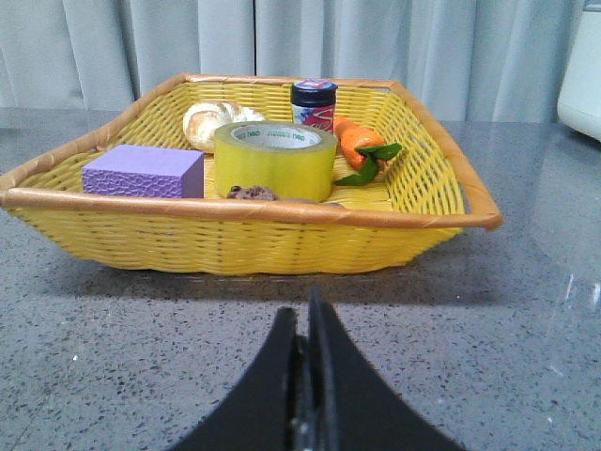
For a straight-on approach to the dark jar at (312, 103), shift the end effector 9 mm to the right and 11 mm up.
Relative to the camera, the purple sponge block at (143, 170) sits at a depth of 280 mm.
Measured along the approach axis, the fingertips are short of the yellow-green tape roll at (275, 160) by 265 mm.
In the left-right direction, the yellow basket at (244, 234) is displaced from the claw by 34 mm to the left.
Distance from the claw tips to the toy carrot at (358, 143) is estimated at 365 mm.
The side of the gripper that the purple sponge block at (143, 170) is on is the left.
